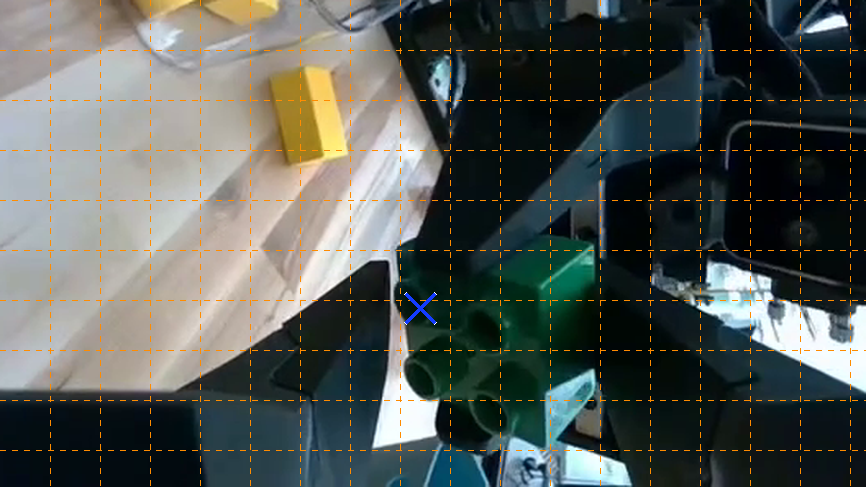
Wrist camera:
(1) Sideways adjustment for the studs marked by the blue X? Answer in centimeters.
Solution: Probably 1.2 centimetres left.
